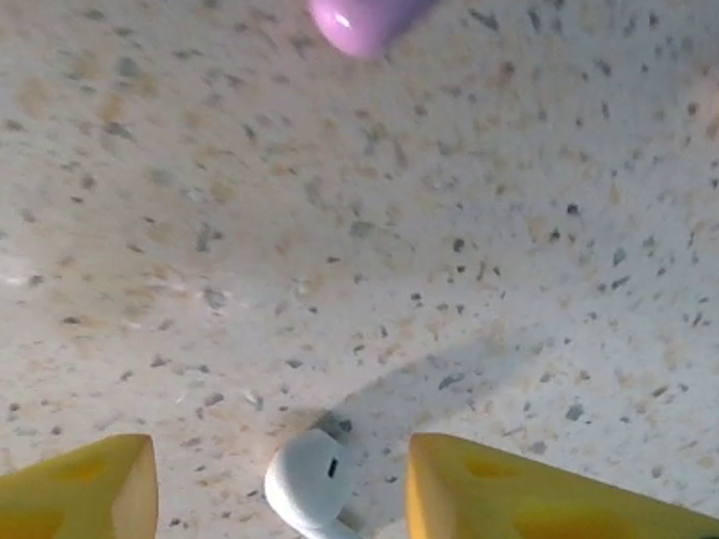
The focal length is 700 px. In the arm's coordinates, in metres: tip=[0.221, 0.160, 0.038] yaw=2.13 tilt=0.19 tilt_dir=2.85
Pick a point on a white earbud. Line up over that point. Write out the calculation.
White earbud: at (306, 481)
Where the gripper would land: (254, 352)
Gap right in the image ≈ 0.008 m
Gap up in the image ≈ -0.023 m
Image right, in the arm's axes = (cos(yaw), sin(yaw)) = (cos(2.13), sin(2.13)) = (-0.531, 0.848)
Image up, in the arm's axes = (-sin(yaw), cos(yaw)) = (-0.848, -0.531)
Move = gap right × image right + gap up × image up = 0.008 × (-0.531, 0.848) + (-0.023) × (-0.848, -0.531) = (0.015, 0.019) m
Target = tip + move = (0.221, 0.160) + (0.015, 0.019) = (0.236, 0.179) m
Length of the move = √(0.015² + 0.019²) = 0.024 m
Lined up already (within 0.02 m)? 0.024 ≥ 0.02, so no
